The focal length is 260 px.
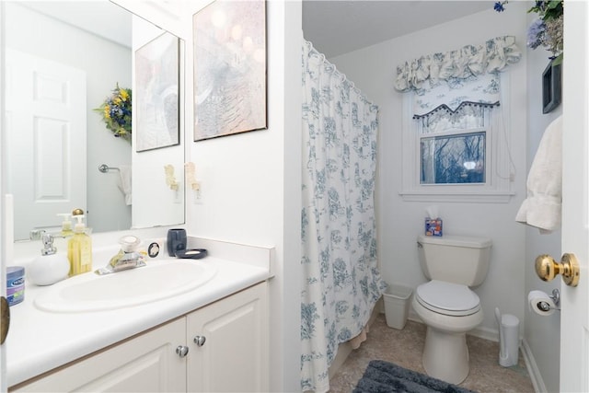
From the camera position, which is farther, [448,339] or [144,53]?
[448,339]

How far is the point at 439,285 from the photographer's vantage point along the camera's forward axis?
6.02ft

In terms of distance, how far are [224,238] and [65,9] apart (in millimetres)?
1119

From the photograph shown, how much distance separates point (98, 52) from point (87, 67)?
0.30ft

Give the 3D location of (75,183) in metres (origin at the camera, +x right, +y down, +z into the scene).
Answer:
(-0.89, -0.05, 1.06)

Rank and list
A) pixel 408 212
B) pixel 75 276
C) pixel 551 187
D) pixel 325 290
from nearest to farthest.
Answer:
pixel 551 187
pixel 75 276
pixel 325 290
pixel 408 212

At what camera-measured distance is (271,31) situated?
3.53 ft

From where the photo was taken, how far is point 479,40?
2.02 meters

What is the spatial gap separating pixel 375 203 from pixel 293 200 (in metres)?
1.51

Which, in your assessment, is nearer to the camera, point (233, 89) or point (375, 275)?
point (233, 89)

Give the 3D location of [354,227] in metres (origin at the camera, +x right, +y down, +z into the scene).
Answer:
(0.43, 0.22, 1.87)

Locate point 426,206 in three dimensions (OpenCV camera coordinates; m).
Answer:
(1.12, 0.09, 2.24)

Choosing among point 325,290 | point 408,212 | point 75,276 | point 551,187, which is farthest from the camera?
point 408,212

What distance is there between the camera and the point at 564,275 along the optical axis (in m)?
0.53

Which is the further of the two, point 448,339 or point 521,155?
point 521,155

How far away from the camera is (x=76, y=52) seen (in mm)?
1068

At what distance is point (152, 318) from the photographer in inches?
26.1

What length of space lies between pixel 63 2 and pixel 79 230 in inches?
35.4

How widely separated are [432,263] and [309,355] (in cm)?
124

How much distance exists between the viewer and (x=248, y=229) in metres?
1.16

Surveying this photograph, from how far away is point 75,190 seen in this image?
3.49 ft

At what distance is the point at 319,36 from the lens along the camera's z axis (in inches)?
91.8

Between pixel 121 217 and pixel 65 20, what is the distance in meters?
0.81
